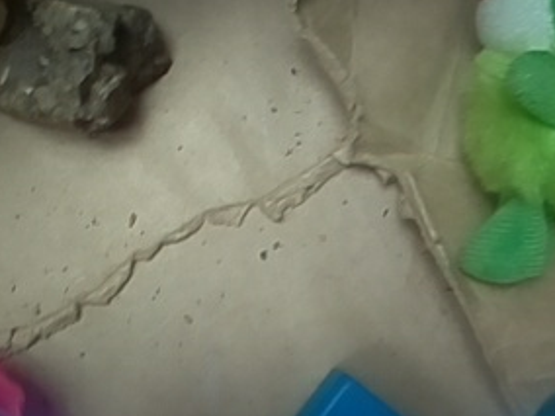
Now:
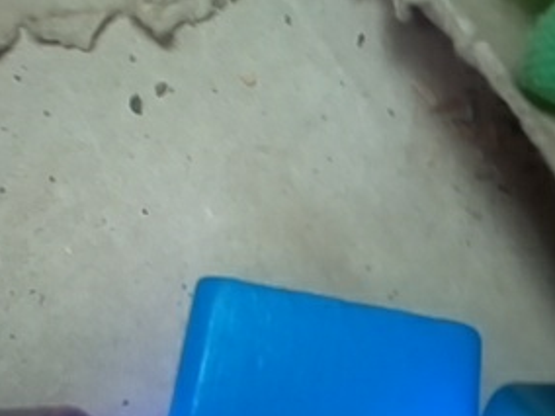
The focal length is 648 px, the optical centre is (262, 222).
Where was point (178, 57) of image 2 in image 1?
[285, 227]
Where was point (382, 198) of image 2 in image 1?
[390, 305]
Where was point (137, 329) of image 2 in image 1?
[265, 370]
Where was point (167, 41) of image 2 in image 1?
[279, 220]
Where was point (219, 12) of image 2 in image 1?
[307, 199]
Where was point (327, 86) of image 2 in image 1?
[364, 243]
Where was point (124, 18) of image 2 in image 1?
[256, 207]
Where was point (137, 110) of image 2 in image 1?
[264, 258]
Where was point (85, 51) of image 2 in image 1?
[237, 227]
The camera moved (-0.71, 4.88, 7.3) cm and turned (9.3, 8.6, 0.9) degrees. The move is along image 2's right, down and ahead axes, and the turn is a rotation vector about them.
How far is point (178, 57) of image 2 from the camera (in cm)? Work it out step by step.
Match in image 1: (285, 227)
Lens distortion: small
With the camera's turn undone = (285, 227) rotated by (-9.3, -8.6, -0.9) degrees = (188, 334)
Disparity in y = 334 - 57 = 277 px
Pixels from centre = 334 - 222 = 112 px
Depth = (focal length * move down - pixels from centre * move ahead) / disparity = (648 * 4.88 - 112 * 7.3) / 277 = (3162.24 - 817.6) / 277 = 2344.64 / 277 = 8.5 cm
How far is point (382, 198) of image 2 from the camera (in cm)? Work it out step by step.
Match in image 1: (390, 305)
Lens distortion: small
With the camera's turn undone = (390, 305) rotated by (-9.3, -8.6, -0.9) degrees = (296, 411)
Disparity in y = 411 - 198 = 213 px
Pixels from centre = 411 - 222 = 189 px
Depth = (focal length * move down - pixels from centre * move ahead) / disparity = (648 * 4.88 - 189 * 7.3) / 213 = (3162.24 - 1379.7) / 213 = 1782.54 / 213 = 8.4 cm
